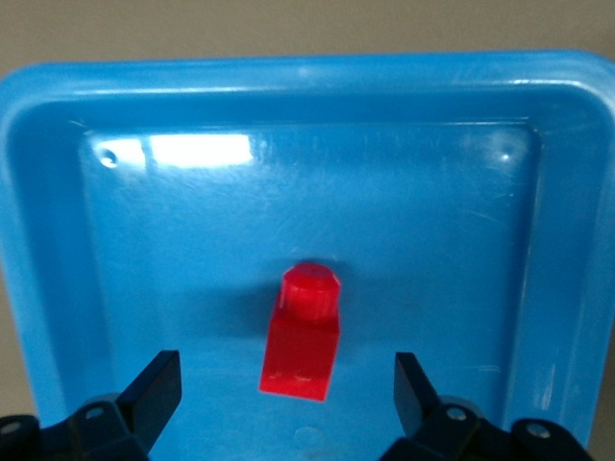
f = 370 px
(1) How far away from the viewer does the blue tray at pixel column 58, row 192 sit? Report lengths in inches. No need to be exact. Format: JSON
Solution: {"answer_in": 7}
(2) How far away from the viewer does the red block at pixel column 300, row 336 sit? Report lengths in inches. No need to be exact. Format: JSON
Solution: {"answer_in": 7}
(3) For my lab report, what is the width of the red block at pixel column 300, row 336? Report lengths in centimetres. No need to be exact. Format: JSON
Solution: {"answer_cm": 3}
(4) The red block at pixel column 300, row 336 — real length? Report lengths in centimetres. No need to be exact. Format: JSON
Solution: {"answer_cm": 6}
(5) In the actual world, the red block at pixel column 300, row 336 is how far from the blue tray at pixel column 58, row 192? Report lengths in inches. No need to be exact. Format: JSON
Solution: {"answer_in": 5}
